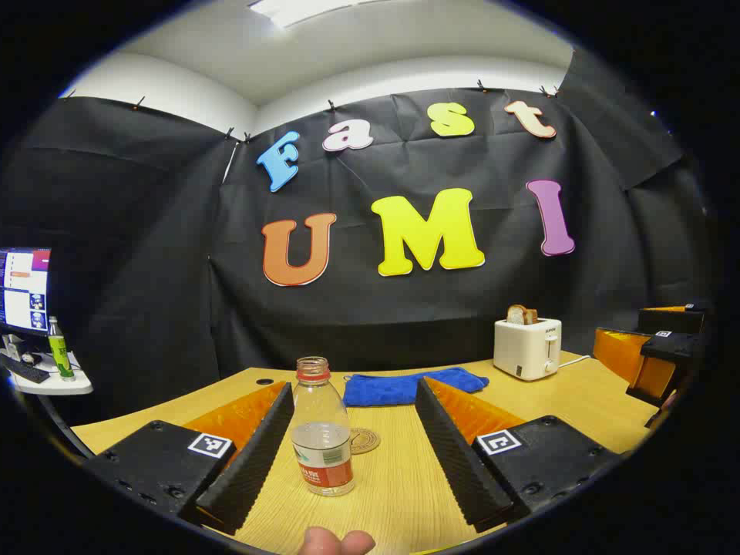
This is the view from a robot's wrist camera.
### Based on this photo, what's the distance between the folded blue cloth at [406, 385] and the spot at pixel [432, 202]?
57.5 cm.

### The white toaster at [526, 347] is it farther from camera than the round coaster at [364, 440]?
Yes.

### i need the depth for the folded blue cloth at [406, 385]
46.8 cm.

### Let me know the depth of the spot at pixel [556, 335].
38.5 cm.

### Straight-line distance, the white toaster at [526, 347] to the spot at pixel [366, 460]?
39.1 cm.

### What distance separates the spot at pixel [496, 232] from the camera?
63.1 cm.

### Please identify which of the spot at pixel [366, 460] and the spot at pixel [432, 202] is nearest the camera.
The spot at pixel [366, 460].

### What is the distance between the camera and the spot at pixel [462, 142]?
69.7 cm.

